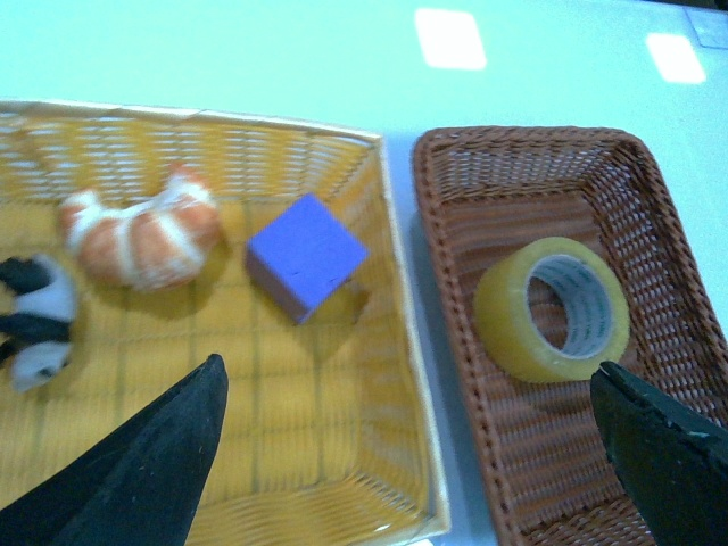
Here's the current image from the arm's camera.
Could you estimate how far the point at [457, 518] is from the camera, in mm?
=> 330 mm.
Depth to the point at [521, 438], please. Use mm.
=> 352 mm.
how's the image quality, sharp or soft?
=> Soft and a bit grainy
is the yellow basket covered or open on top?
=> Open on top
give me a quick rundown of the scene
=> Two baskets sit side by side on a pale surface, a yellow one on the left and a brown woven one on the right. The yellow one holds a blue-purple block, an orange and white shrimp-like toy and a black and white toy, while the brown one holds a roll of yellowish tape. Two dark gripper fingers poke in from the bottom corners.
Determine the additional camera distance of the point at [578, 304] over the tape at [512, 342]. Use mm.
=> 59 mm.
